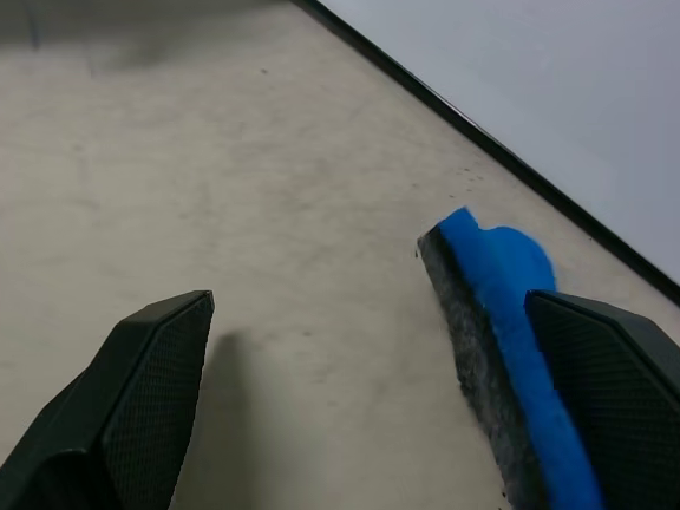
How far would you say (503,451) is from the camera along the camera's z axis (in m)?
0.092

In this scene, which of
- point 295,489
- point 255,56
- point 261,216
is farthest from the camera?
point 255,56

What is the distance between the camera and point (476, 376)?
0.102m

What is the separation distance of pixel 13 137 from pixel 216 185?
65 mm

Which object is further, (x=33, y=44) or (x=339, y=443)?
(x=33, y=44)

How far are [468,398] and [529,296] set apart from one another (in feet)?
0.089

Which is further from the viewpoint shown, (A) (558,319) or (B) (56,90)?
(B) (56,90)

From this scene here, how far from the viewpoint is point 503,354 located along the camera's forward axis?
0.095 metres

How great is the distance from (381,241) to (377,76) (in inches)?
3.92

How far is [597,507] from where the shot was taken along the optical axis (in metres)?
0.079

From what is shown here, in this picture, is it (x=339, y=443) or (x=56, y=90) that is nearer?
(x=339, y=443)

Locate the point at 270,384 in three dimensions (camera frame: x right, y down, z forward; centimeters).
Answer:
(-1.5, 2.9, 10.2)

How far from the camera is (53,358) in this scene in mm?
96

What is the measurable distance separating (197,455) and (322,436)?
0.083 feet

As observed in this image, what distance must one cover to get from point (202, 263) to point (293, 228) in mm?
29

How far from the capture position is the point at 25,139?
13.9 cm

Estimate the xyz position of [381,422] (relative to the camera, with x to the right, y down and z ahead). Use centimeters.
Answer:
(0.9, 3.6, 10.2)

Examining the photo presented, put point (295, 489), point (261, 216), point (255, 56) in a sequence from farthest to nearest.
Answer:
point (255, 56) > point (261, 216) > point (295, 489)

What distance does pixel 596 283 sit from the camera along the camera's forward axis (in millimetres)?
146

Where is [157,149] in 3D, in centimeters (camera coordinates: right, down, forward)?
(-5.9, -3.4, 14.7)

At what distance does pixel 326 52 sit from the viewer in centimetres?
21.2

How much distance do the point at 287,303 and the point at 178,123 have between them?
0.271ft

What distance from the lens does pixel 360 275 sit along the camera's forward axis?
12.9cm
